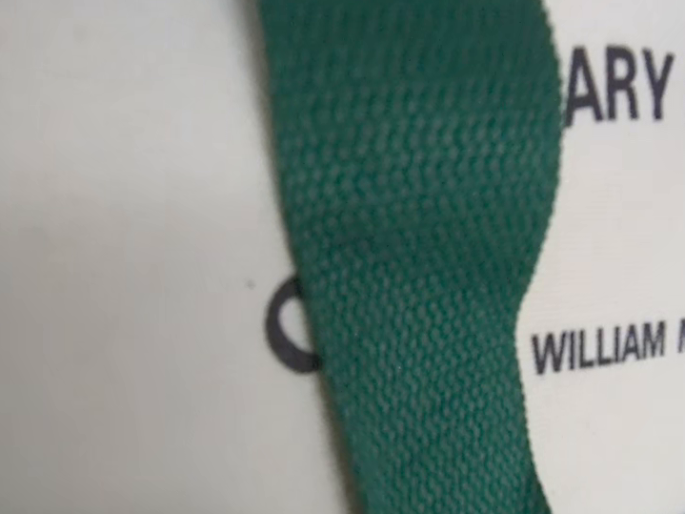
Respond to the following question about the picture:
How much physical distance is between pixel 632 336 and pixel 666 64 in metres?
0.05

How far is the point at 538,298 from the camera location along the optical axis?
0.10m

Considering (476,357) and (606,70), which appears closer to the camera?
(476,357)

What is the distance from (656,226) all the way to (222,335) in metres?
0.09

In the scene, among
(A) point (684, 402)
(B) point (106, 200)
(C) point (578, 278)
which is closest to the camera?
(B) point (106, 200)

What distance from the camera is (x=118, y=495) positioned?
0.07 meters

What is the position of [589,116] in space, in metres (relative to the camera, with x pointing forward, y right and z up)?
(0.105, 0.041, 0.021)

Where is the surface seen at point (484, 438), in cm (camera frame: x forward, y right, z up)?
(8.1, 1.9, -2.2)

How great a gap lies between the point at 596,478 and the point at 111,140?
0.10 metres

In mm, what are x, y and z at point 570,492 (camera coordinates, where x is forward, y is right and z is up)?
(106, 40, -39)

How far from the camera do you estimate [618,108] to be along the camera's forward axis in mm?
109

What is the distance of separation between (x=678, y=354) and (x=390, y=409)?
79mm

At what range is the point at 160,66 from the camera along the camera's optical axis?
0.220 feet

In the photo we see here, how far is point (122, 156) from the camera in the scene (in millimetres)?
65

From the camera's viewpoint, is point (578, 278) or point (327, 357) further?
point (578, 278)

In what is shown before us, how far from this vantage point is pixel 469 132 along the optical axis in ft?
0.24

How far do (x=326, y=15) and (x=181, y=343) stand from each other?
35 millimetres

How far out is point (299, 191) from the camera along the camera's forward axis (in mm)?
71

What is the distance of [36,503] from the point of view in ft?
0.20

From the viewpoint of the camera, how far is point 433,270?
7.6 cm

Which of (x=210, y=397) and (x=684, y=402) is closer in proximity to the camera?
(x=210, y=397)

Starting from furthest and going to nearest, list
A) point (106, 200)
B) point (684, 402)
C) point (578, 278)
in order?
point (684, 402) → point (578, 278) → point (106, 200)
